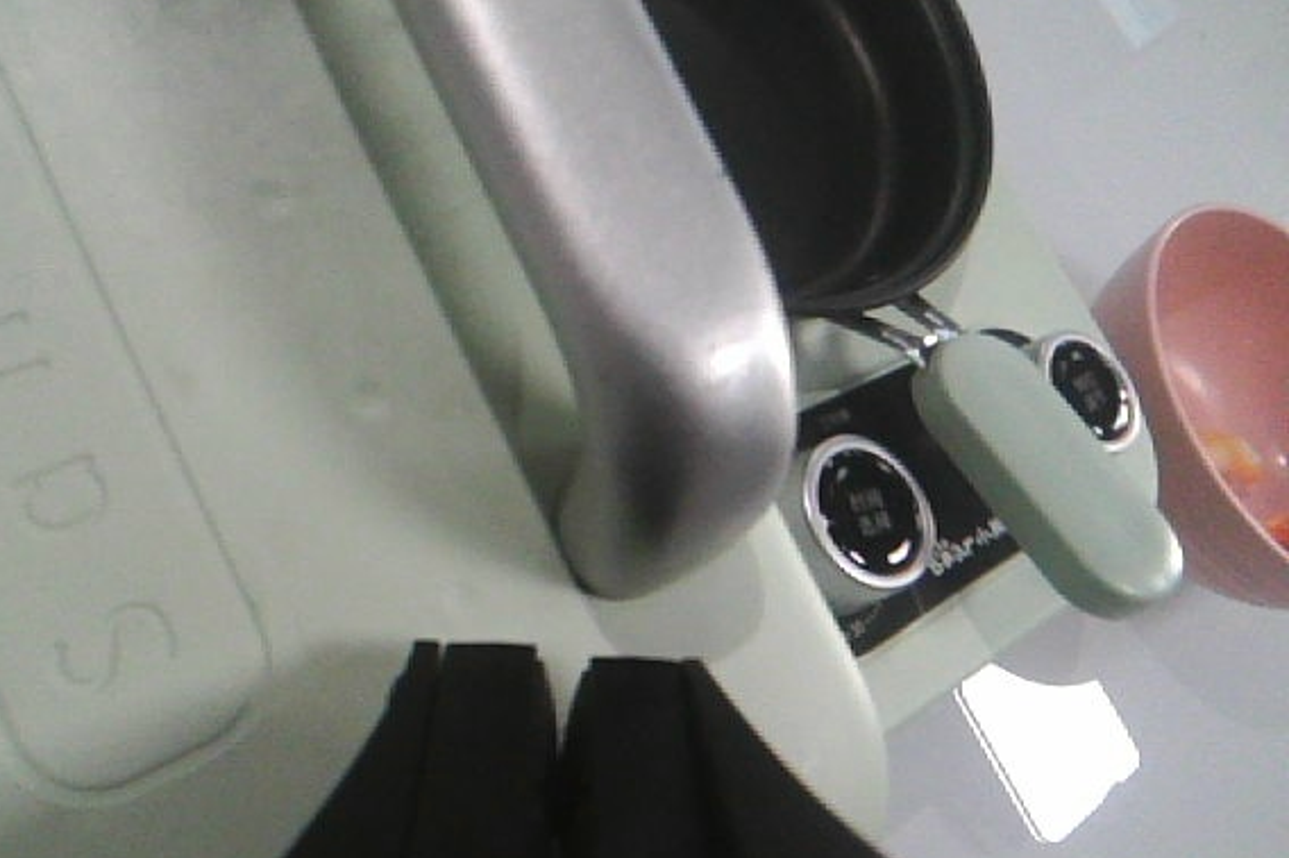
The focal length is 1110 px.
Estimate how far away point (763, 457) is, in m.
0.107
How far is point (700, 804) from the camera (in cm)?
9.1
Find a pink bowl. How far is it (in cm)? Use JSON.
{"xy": [1194, 309], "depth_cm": 38.6}
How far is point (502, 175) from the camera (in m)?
0.101
